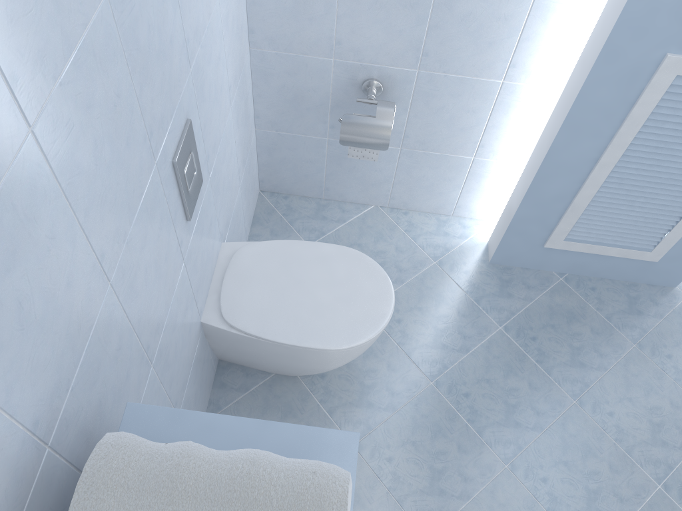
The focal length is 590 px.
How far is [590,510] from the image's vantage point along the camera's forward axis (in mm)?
1745

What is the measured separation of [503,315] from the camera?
2.08 meters

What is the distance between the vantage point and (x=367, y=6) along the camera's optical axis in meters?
1.59

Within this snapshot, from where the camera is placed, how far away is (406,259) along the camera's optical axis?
86.0 inches

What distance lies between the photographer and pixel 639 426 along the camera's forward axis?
74.7 inches

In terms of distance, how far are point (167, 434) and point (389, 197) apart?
1.53m

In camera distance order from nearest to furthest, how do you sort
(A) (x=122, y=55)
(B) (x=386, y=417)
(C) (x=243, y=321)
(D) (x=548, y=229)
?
1. (A) (x=122, y=55)
2. (C) (x=243, y=321)
3. (B) (x=386, y=417)
4. (D) (x=548, y=229)

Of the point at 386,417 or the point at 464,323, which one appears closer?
the point at 386,417

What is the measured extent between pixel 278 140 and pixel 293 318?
0.74 meters

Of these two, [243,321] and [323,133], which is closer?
[243,321]

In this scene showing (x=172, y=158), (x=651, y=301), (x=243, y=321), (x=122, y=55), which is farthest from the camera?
(x=651, y=301)

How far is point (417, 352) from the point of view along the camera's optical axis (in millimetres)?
1982

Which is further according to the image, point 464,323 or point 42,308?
point 464,323

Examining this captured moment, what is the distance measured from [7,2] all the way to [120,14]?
0.90ft

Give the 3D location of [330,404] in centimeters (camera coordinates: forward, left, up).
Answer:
(186, 3, -47)

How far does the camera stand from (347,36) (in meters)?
1.68

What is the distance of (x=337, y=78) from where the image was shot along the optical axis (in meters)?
1.81

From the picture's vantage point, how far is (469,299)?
2.11 meters

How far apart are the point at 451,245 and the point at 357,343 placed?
810 mm

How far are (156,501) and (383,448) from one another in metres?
1.20

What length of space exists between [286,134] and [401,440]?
1076 millimetres

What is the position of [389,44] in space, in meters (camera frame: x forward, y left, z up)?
(1.69, -0.14, 0.60)

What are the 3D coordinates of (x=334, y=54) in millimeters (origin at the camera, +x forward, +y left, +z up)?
(1737, 19, 591)
